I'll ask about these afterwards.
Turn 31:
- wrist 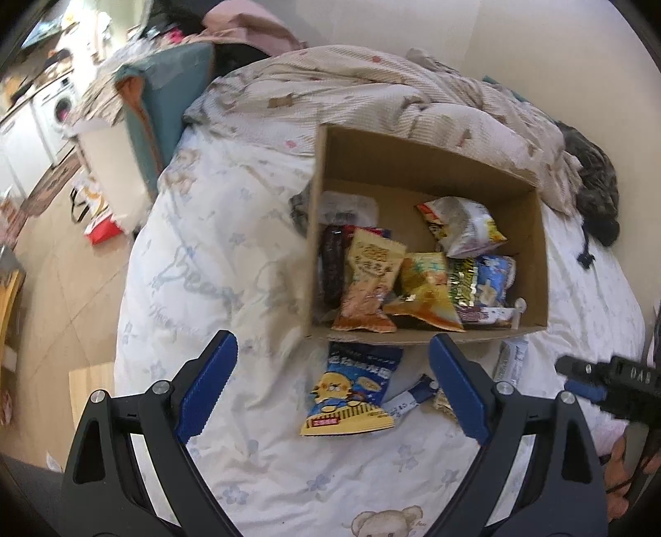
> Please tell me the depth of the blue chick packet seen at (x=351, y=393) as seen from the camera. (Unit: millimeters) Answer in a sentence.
The blue chick packet seen at (x=351, y=393) is at a depth of 207 mm.
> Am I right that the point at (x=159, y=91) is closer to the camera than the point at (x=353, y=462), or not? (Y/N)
N
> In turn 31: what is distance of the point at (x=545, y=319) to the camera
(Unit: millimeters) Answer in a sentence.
In camera coordinates, the point at (x=545, y=319) has a depth of 219 mm.
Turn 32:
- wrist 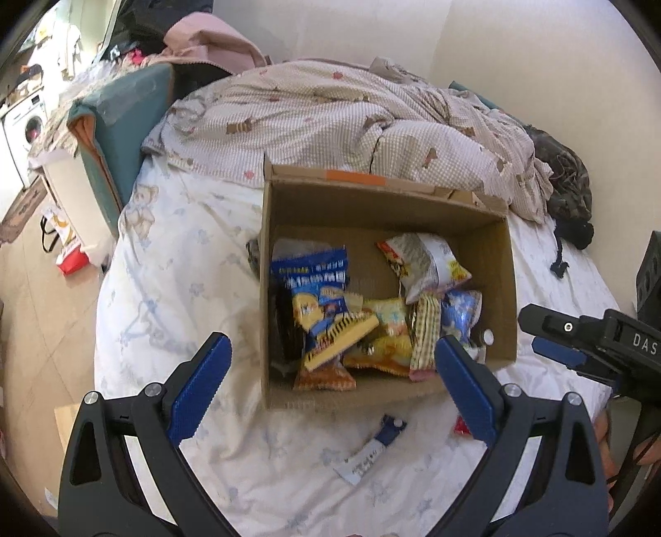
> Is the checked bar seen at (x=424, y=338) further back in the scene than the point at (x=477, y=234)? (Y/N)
N
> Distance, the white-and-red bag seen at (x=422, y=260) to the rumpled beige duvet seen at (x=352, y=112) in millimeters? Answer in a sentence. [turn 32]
The estimated distance from the rumpled beige duvet seen at (x=352, y=112) to the white-and-red bag seen at (x=422, y=260) is 379 mm.
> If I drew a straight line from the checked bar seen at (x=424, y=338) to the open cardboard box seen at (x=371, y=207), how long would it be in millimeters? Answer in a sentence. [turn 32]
Going straight from the checked bar seen at (x=424, y=338) to the open cardboard box seen at (x=371, y=207) covers 142 mm.
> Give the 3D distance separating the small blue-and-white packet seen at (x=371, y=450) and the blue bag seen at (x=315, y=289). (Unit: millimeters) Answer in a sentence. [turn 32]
Measured point to point, the small blue-and-white packet seen at (x=371, y=450) and the blue bag seen at (x=315, y=289) are 177 mm apart.
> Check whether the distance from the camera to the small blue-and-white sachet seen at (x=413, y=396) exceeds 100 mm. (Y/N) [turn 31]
Y
